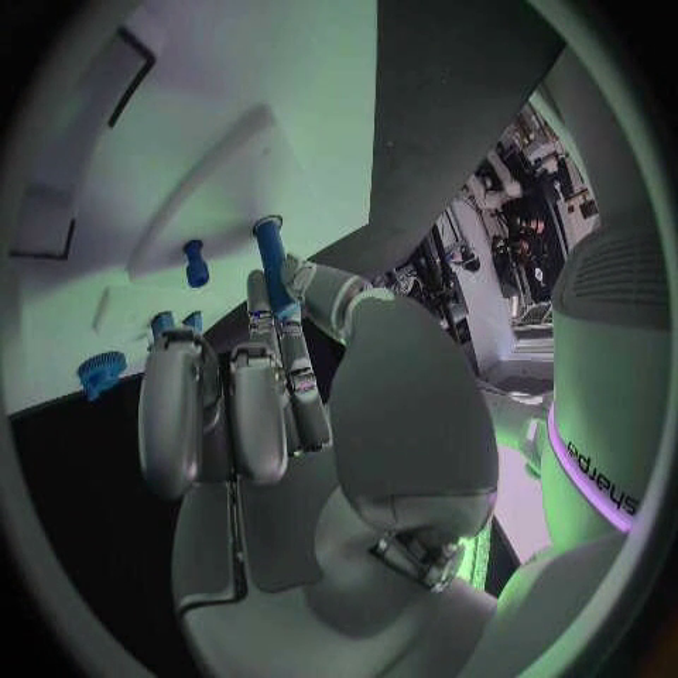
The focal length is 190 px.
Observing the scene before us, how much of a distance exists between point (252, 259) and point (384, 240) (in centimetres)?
23.7

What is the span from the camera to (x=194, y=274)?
8.7 cm

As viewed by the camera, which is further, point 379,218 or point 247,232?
point 379,218

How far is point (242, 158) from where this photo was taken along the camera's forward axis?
0.065 m

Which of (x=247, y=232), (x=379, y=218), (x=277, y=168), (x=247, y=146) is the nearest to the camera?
(x=247, y=146)

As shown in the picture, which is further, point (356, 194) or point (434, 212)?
point (434, 212)

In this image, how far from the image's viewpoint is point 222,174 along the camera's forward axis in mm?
65

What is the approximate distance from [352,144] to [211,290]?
15.0 centimetres

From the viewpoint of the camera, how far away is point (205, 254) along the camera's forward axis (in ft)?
0.346

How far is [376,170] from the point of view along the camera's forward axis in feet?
0.421

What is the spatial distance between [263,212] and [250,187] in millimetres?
23

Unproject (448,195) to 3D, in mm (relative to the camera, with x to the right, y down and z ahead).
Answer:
(168, -168, 222)

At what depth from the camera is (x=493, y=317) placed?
2.320 m

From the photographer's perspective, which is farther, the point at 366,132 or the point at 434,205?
the point at 434,205

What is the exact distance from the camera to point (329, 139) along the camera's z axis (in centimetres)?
8.2

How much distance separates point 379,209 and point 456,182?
0.122 m

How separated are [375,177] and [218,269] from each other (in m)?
0.141

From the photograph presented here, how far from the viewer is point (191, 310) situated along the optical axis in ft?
0.516

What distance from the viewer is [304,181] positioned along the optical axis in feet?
0.337

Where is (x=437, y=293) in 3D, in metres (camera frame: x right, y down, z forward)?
(0.338, -0.119, 0.568)

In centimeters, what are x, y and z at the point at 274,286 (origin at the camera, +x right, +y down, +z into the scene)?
(-3.8, -2.7, 11.6)

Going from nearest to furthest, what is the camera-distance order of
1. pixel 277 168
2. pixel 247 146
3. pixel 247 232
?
pixel 247 146 → pixel 277 168 → pixel 247 232

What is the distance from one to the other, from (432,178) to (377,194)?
0.075 m
